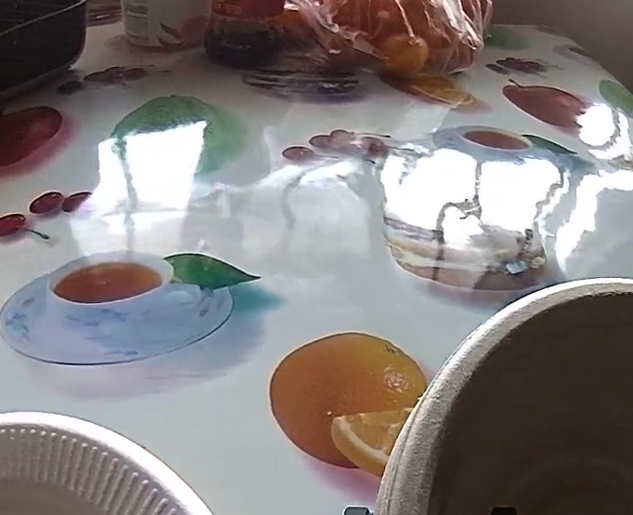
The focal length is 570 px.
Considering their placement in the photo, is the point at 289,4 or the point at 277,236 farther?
the point at 289,4

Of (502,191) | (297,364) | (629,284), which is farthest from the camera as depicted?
(502,191)

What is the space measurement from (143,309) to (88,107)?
0.206m

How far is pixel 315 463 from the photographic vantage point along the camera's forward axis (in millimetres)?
198

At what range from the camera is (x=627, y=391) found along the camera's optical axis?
13.3cm

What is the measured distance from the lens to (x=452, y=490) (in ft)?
0.384

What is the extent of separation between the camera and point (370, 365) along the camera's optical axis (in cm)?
23.5

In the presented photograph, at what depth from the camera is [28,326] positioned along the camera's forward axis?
9.15 inches

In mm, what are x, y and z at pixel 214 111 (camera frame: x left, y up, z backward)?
(71, 102, -382)

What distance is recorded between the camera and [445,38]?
447 mm

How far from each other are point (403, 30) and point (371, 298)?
28.0cm

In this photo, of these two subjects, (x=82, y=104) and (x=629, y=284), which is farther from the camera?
(x=82, y=104)

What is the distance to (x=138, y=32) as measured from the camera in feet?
1.503

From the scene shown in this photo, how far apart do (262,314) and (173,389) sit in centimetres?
5.3

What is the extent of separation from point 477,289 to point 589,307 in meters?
0.154

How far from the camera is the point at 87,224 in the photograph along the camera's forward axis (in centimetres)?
28.5

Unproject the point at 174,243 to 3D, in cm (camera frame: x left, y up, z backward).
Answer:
(7.0, 0.9, -27.9)
